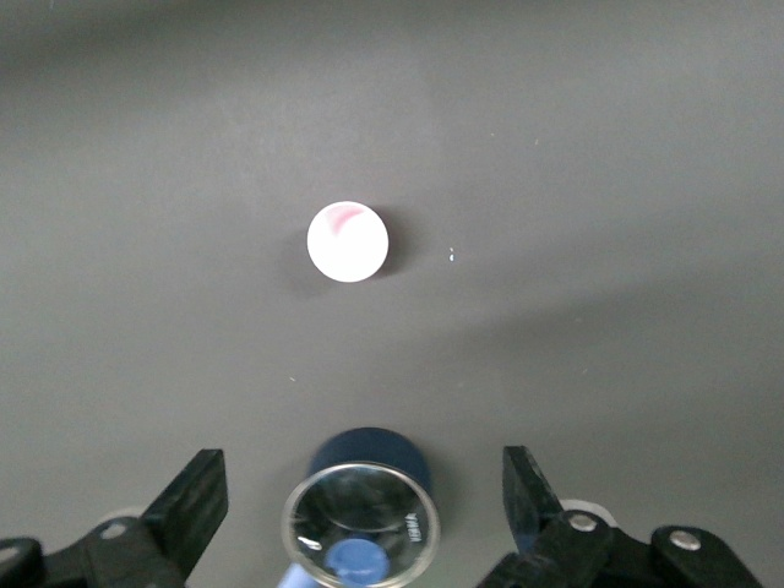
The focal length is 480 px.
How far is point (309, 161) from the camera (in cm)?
50.9
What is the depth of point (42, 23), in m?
0.48
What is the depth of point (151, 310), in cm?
55.6
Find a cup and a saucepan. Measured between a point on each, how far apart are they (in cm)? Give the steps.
Cup: at (348, 241), depth ≈ 47.5 cm
Saucepan: at (363, 520), depth ≈ 56.7 cm
Gap in the image plane ≈ 32.2 cm
Depth gap = 56.7 − 47.5 = 9.2 cm
Distance = √(gap in the image plane² + depth gap²) = √(32.2² + 9.2²) = 33.5 cm
